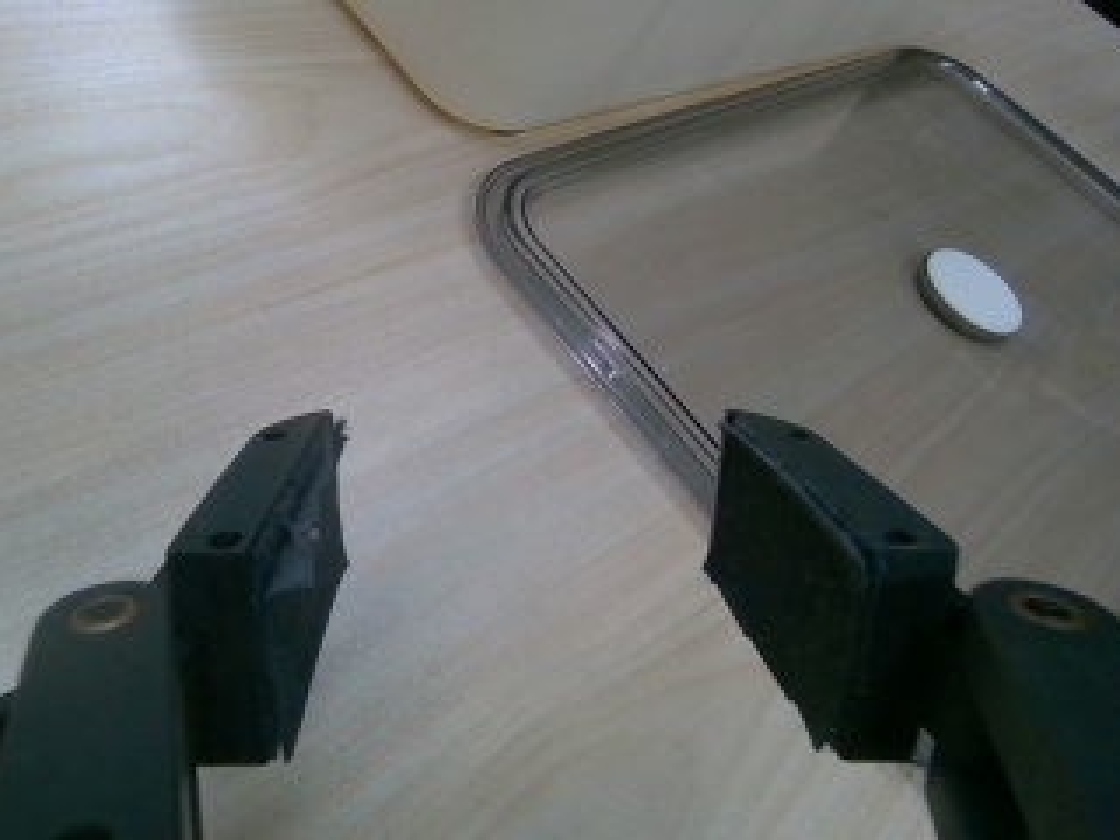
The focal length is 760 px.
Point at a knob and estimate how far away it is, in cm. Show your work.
Pixel: (971, 292)
Edge pixels: (928, 254), (1010, 336)
Apparent size = sqrt((1010 - 928)^2 + (336 - 254)^2) = 116 px
True size: about 3.6 cm
Distance from the camera = focal length * true size / apparent size = 760 * 3.6 / 116 = 23.6 cm
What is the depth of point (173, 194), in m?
0.177
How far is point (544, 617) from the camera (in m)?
0.150
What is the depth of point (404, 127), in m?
0.214
